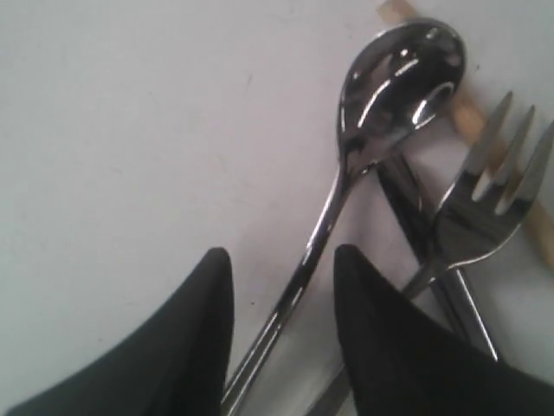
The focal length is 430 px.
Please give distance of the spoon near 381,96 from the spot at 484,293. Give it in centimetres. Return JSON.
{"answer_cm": 7.4}
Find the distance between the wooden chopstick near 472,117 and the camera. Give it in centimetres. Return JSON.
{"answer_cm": 13.6}
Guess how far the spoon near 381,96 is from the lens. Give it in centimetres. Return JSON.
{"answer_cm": 13.1}
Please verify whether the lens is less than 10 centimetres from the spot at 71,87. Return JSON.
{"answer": false}
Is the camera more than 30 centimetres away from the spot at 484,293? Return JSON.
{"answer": false}
